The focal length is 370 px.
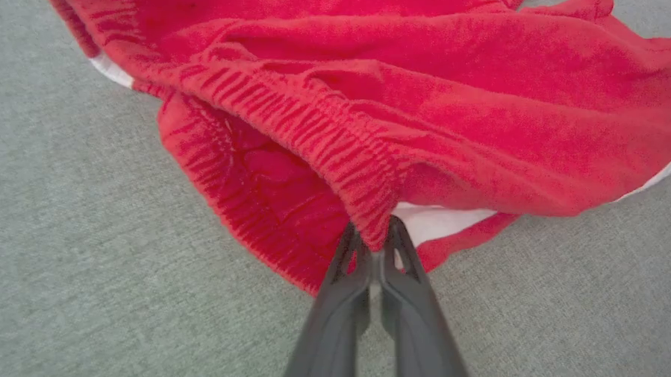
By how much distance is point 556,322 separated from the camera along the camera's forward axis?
15.0 centimetres

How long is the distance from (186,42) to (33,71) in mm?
79

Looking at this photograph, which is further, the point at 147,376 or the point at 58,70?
the point at 58,70

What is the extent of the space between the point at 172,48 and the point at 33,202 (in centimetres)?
7.7

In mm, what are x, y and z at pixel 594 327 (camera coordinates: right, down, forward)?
(115, 63, 151)

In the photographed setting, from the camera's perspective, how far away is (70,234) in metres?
0.14

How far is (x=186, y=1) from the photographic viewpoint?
162mm

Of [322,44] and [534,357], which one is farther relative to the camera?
[322,44]

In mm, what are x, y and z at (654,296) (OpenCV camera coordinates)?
(157, 54, 161)

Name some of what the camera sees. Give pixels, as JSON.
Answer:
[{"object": "gathered waistband", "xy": [330, 147]}]

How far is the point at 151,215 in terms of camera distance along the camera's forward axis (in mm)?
149

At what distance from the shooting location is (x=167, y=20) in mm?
158

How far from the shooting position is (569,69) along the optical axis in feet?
0.67

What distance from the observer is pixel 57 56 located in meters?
0.19

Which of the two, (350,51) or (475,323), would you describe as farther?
(350,51)

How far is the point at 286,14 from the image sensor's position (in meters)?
0.18

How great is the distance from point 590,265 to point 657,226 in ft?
0.19

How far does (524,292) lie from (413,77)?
110 mm
